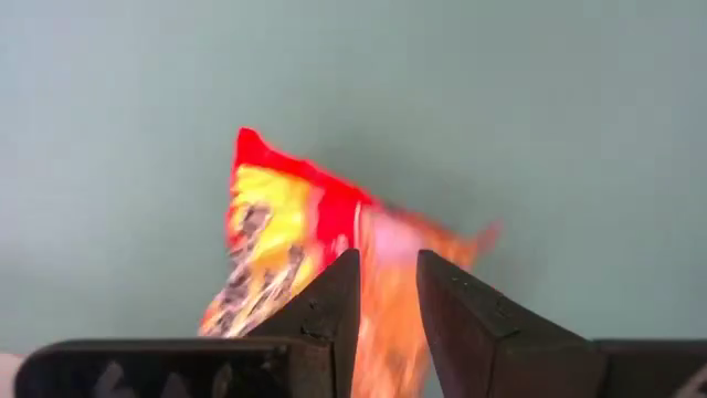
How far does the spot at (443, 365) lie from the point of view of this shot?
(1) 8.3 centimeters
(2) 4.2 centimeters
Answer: 1
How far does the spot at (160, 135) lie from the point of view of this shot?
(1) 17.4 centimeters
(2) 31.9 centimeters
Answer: 1
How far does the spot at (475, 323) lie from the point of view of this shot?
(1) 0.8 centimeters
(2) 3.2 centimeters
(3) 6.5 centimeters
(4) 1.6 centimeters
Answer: 3
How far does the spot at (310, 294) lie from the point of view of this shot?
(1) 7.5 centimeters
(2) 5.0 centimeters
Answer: 1
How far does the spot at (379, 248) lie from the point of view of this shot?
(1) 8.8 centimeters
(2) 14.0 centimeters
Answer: 2
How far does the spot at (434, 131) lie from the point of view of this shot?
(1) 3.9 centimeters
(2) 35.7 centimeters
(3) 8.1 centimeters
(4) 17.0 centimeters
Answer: 4
